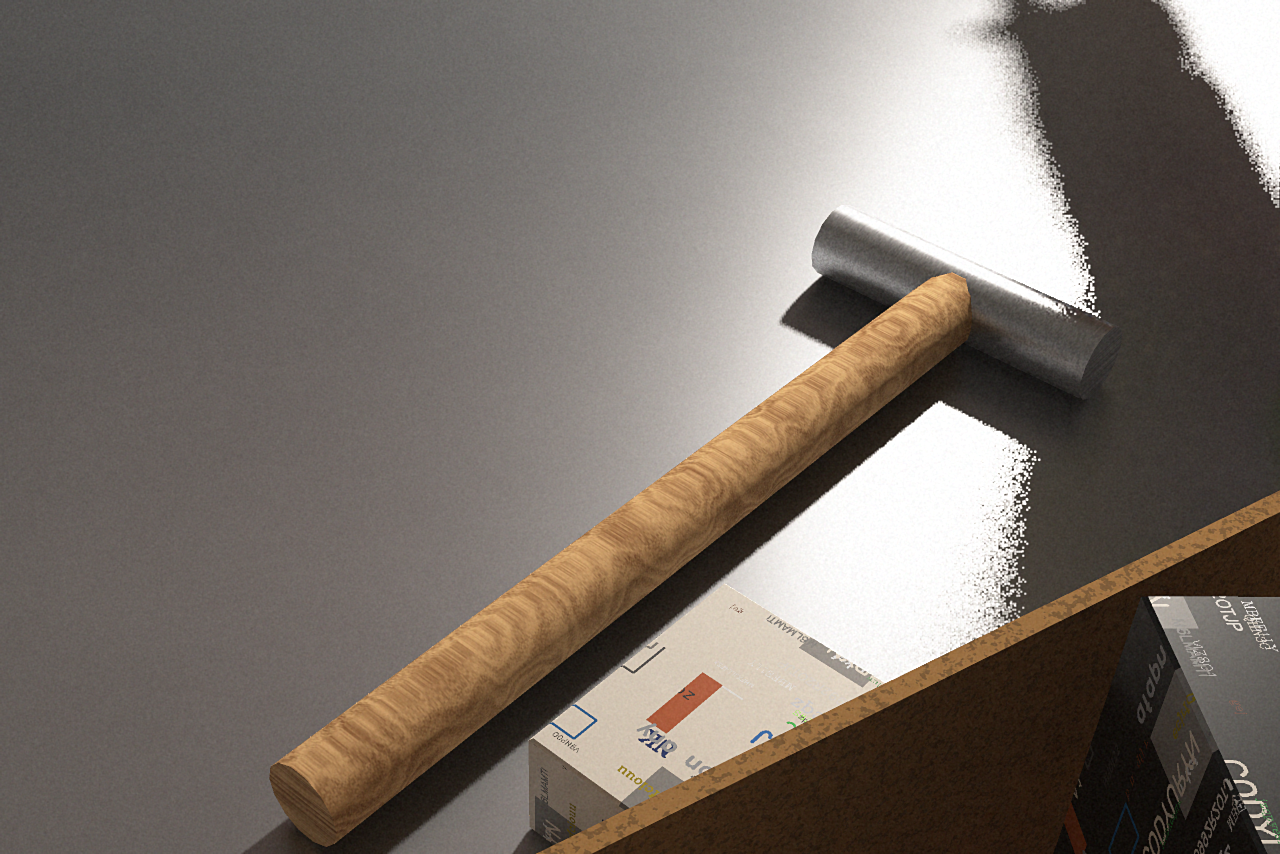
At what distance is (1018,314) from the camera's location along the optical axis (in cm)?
59.9

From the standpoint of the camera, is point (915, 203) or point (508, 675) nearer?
point (508, 675)

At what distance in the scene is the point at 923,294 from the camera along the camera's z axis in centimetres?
60.4

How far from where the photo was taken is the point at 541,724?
0.48 meters

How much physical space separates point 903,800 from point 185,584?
0.817ft

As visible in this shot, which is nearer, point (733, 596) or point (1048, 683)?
point (1048, 683)

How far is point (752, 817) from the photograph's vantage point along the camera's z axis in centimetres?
32.6

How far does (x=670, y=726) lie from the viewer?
439 millimetres

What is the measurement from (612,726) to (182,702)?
12.6 cm

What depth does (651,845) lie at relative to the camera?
12.30 inches

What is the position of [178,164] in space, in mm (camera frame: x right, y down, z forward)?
(-181, -103, 702)

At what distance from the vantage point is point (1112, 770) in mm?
319

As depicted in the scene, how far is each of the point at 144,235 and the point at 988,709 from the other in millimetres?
418

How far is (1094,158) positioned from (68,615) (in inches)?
17.41

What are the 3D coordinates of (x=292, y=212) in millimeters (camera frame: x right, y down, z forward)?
(-132, -81, 677)

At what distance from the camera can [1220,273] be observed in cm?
66.6

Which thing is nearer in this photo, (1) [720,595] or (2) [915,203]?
(1) [720,595]

